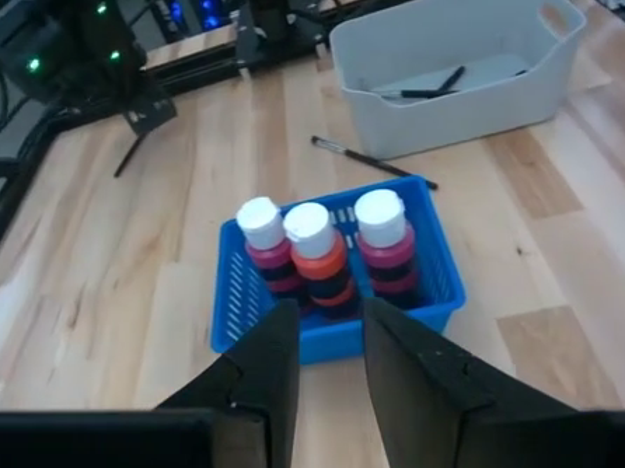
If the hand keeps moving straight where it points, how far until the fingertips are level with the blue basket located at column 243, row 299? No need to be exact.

20 centimeters or so.

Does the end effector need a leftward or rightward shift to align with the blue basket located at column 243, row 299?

Left, as far as I can tell.

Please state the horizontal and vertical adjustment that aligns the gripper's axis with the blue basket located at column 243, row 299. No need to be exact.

Move the gripper 5 centimeters left and 10 centimeters down.

